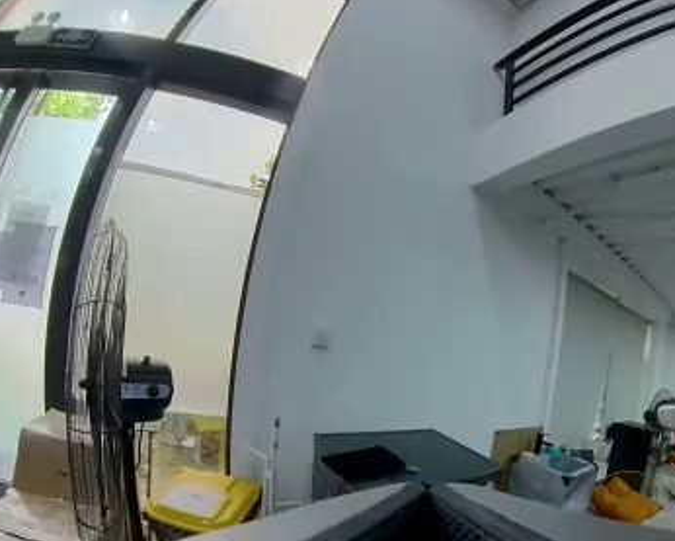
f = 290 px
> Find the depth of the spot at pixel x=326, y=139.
1555 millimeters
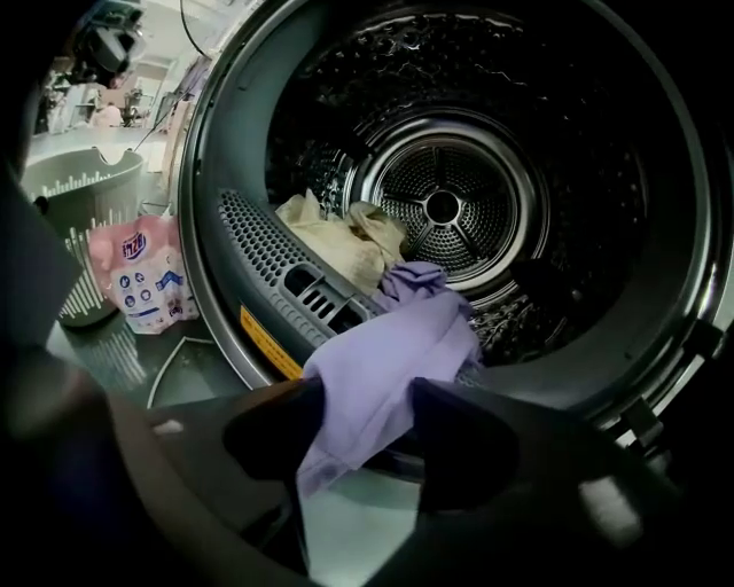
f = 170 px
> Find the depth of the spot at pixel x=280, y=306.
125 millimeters
